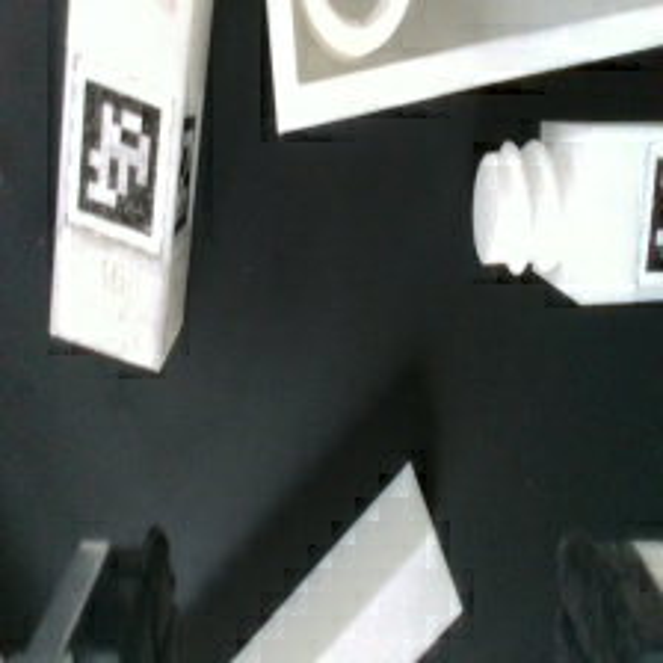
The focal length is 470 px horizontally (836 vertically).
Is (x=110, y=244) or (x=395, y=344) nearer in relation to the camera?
(x=110, y=244)

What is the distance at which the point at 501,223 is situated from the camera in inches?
5.72

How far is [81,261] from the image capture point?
128mm

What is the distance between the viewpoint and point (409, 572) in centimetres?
15.3

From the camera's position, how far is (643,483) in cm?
19.1

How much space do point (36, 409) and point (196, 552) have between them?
6.1 centimetres

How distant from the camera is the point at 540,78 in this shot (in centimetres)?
16.2

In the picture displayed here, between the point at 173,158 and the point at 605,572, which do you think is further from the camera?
the point at 173,158

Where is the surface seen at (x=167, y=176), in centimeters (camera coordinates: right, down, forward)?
(-4.6, -2.3, 12.7)

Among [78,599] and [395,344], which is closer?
[78,599]

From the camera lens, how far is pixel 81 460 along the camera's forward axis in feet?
0.543

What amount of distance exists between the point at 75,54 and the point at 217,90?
0.043m

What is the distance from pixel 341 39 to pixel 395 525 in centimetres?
9.2

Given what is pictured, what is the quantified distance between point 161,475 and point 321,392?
0.060m

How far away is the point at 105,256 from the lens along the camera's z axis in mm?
128

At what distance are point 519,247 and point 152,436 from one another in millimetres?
130

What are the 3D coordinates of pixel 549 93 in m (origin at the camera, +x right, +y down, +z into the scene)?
(0.074, -0.046, 0.163)

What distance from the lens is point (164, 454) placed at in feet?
0.552

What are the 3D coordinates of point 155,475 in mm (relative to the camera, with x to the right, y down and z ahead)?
(-65, 30, 169)

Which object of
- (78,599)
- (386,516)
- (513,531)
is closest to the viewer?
(78,599)

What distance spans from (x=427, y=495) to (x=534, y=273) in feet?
0.202

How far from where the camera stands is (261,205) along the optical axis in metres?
0.159

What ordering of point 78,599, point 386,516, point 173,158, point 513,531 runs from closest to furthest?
point 78,599
point 173,158
point 386,516
point 513,531
